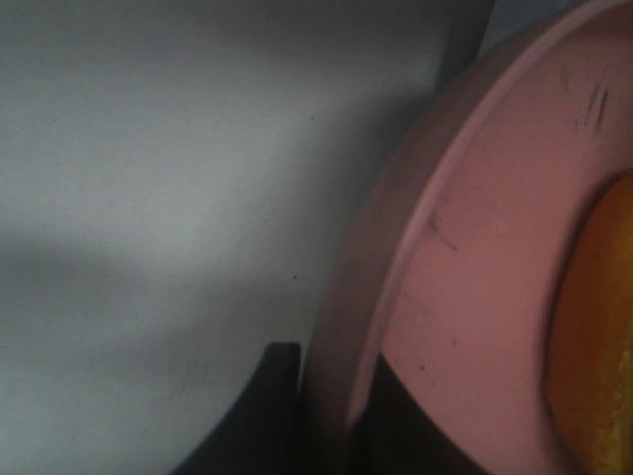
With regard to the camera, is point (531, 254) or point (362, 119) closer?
point (531, 254)

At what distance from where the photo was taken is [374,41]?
202mm

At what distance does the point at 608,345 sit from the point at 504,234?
0.111ft

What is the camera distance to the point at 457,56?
8.59 inches

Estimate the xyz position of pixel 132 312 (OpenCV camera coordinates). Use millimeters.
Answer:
(-53, 22, 174)

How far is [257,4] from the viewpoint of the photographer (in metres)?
0.180

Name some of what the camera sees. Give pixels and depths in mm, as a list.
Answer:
- pink dish (462, 267): 135 mm
- burger (625, 339): 137 mm

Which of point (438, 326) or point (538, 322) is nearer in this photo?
point (438, 326)

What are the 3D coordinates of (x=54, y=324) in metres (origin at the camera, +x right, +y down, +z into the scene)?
(-0.071, 0.024, 0.164)

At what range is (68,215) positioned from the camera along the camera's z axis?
0.531 ft

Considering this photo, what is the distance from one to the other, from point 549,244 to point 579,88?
0.038 meters

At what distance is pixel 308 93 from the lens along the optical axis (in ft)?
0.630

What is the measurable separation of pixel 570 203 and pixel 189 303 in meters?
0.110

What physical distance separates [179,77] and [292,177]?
0.046 metres

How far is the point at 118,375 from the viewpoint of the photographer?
175 millimetres

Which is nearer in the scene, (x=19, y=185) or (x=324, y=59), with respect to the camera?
(x=19, y=185)

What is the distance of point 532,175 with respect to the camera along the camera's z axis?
14.3 cm

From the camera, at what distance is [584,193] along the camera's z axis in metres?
0.154
